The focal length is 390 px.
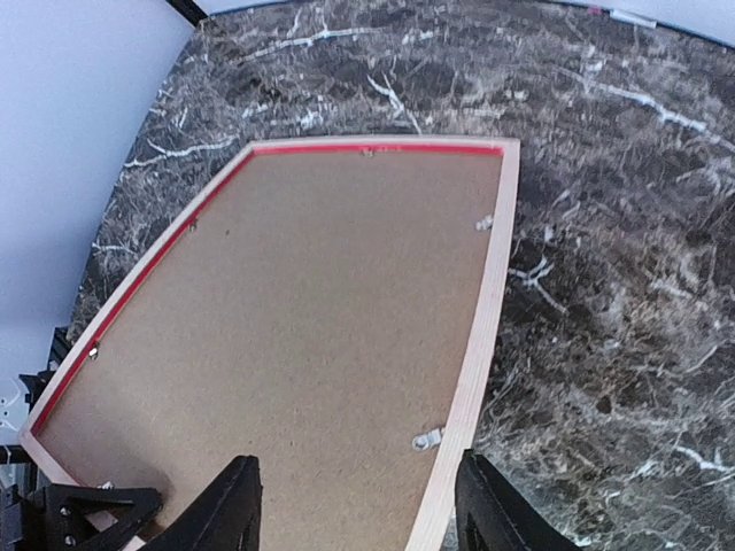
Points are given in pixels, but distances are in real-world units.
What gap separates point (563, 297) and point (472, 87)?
0.255 meters

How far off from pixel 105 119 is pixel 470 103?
0.656 metres

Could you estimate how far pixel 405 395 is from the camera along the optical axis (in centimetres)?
22.8

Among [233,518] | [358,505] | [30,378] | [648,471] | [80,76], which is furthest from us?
[80,76]

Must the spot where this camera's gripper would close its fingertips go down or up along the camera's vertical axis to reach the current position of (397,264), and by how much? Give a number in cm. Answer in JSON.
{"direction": "up", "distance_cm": 6.1}

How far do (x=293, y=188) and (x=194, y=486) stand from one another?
300mm

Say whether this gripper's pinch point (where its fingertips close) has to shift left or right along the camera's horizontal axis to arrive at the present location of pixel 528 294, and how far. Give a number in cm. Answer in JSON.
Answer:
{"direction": "right", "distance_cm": 15.9}

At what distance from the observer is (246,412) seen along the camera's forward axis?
9.53 inches

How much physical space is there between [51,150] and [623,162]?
0.851 m

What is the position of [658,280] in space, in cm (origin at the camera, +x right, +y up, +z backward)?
(28.2, -0.4, -29.5)

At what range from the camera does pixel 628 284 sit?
0.306m

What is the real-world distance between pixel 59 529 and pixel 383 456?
20.1cm

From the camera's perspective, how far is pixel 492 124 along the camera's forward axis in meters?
0.388

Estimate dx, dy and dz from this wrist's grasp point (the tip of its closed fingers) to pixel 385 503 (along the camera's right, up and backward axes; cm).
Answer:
(1.4, -6.8, -9.1)

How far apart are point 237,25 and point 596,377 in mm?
768

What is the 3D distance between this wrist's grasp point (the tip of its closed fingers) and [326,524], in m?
0.122

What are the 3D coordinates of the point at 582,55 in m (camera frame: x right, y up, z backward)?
(0.266, 0.260, -0.361)

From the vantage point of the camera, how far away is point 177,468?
0.220 metres

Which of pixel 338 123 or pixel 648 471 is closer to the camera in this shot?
pixel 648 471

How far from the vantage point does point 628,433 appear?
0.278m

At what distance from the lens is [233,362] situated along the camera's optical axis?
27.3 cm

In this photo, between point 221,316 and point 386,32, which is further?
point 386,32

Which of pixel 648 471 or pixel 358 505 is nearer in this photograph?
pixel 358 505

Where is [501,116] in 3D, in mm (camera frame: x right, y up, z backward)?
(157, 174, -386)

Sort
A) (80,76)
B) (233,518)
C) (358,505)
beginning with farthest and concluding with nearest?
(80,76)
(358,505)
(233,518)

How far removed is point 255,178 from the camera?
439mm

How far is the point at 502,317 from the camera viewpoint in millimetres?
347
